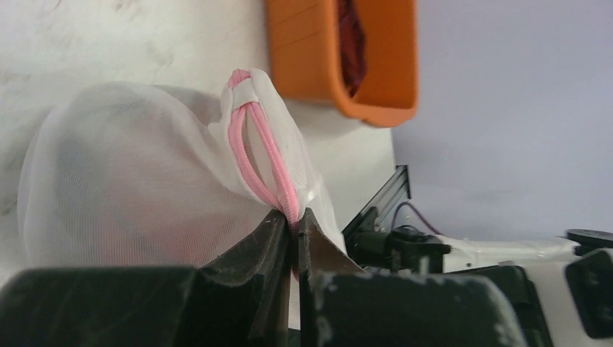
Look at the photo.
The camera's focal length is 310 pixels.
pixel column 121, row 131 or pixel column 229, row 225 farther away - pixel column 121, row 131
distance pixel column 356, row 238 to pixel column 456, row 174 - 0.336 m
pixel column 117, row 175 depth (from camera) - 0.192 m
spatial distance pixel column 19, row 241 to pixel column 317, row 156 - 0.342 m
